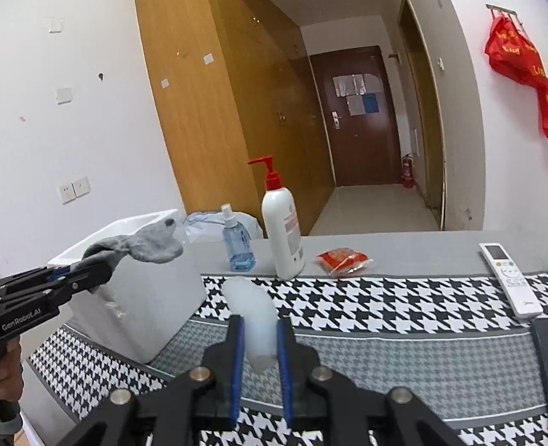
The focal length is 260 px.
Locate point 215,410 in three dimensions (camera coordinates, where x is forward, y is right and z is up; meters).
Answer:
(0.057, -0.015, -0.050)

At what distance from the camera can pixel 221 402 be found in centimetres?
6.0

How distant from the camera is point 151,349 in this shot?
29.6 cm

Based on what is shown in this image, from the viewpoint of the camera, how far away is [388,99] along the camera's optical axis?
122.99 inches

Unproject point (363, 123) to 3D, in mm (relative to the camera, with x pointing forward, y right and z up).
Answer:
(3403, 1273, 1434)

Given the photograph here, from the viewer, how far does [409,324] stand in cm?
27.0

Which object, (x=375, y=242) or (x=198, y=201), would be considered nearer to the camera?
(x=375, y=242)

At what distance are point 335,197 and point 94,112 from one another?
2.967 meters

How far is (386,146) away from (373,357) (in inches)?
146.21

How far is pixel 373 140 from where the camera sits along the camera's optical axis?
3446 mm

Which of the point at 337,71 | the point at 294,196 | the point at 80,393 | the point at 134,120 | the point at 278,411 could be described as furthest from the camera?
the point at 337,71

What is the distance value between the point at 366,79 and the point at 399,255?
11.768ft

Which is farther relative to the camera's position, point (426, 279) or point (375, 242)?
point (375, 242)

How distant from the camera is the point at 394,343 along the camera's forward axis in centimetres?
25.0

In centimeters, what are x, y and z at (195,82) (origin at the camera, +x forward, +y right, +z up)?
(139.4, -46.0, 87.1)

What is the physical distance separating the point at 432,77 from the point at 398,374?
207.8 cm

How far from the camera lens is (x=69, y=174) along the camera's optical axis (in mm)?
998

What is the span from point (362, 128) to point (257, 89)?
7.500 feet

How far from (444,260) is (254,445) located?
39.1 centimetres

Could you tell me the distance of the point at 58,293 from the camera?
0.138 meters

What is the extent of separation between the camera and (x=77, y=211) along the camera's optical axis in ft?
3.407

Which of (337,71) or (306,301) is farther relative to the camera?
(337,71)

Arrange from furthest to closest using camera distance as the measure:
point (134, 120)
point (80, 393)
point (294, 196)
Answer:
1. point (294, 196)
2. point (134, 120)
3. point (80, 393)
